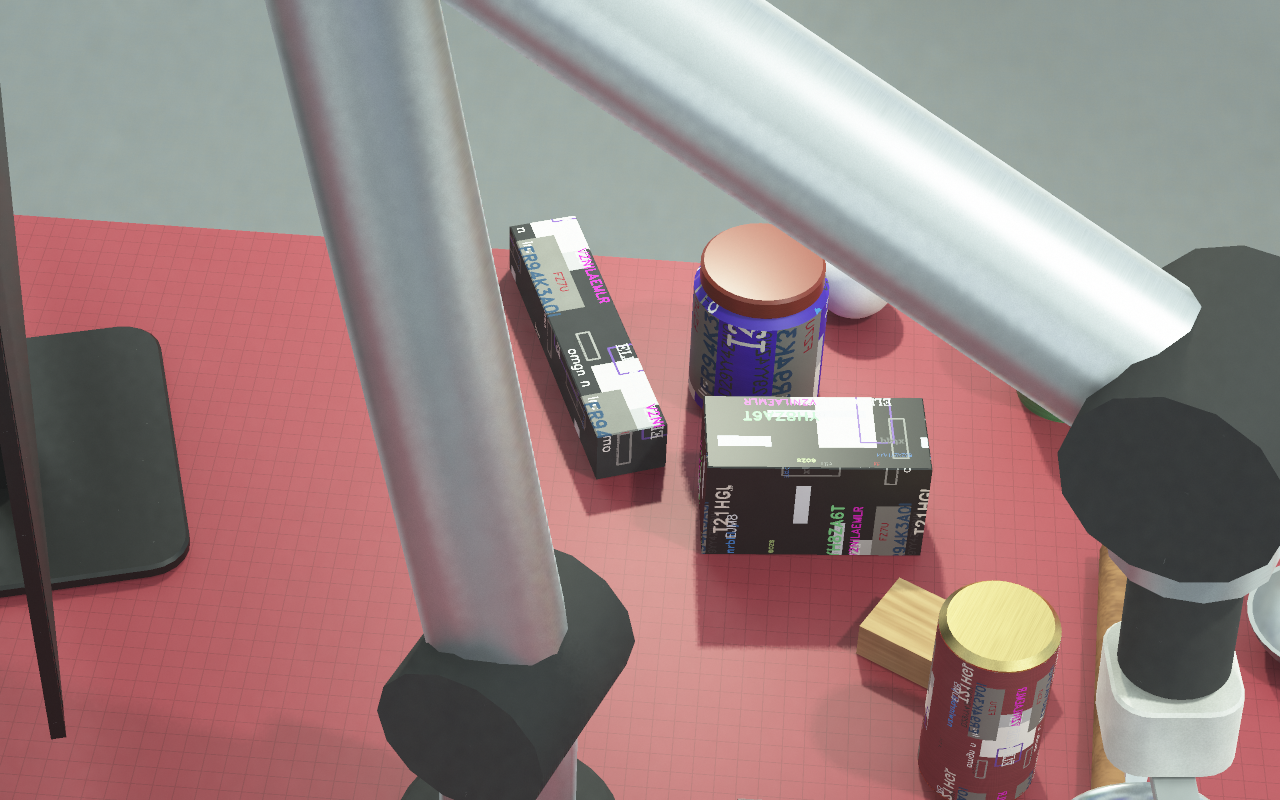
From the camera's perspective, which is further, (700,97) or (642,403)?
(642,403)

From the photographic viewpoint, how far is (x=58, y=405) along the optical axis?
5.797 feet

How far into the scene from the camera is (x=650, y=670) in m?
1.635

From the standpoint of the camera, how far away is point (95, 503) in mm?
1705

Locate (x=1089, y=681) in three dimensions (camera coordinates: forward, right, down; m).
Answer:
(1.639, 0.261, 0.164)

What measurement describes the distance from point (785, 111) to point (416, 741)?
45.6 centimetres

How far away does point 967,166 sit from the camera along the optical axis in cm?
109.8

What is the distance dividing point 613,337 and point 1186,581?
2.363 ft

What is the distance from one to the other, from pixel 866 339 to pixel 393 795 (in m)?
0.482

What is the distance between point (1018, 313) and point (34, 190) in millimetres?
2054

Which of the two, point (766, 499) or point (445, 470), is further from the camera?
point (766, 499)

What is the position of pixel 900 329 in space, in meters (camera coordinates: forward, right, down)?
(1.860, 0.172, -0.046)

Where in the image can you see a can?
(988, 691)

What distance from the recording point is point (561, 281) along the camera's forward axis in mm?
1827

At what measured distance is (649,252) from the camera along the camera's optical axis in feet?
9.637

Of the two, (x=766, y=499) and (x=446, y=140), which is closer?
(x=446, y=140)

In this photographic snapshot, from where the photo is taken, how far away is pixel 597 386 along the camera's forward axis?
1.755 metres

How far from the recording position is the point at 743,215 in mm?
2986
